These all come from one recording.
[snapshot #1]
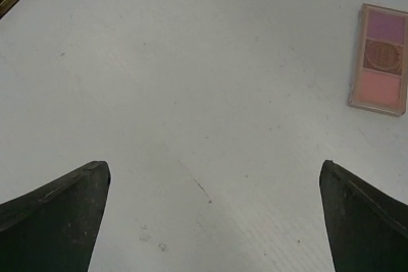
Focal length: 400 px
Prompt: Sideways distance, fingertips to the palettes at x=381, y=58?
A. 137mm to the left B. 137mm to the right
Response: B

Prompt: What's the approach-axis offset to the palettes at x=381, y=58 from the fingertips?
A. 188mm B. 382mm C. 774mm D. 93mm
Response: A

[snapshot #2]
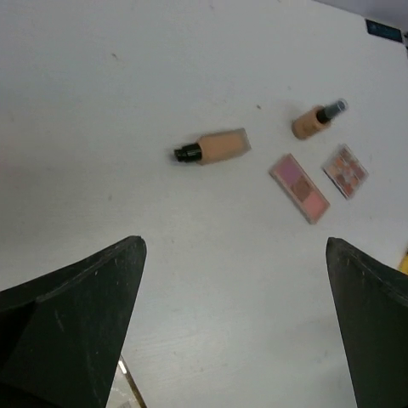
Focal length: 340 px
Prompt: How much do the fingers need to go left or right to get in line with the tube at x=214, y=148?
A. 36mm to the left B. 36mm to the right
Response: A

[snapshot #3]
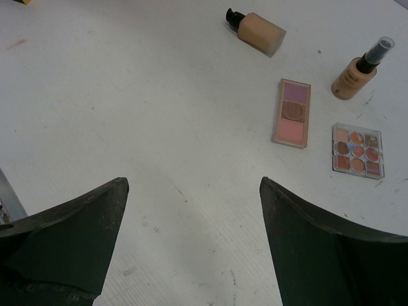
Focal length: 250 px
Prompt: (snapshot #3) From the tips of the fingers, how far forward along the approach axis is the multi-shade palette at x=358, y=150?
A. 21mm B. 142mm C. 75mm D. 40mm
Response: B

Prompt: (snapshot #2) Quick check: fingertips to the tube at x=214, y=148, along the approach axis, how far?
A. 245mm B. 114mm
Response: A

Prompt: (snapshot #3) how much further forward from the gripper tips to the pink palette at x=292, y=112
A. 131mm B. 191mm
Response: B

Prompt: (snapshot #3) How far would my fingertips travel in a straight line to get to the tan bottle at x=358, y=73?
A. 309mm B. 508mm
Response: A

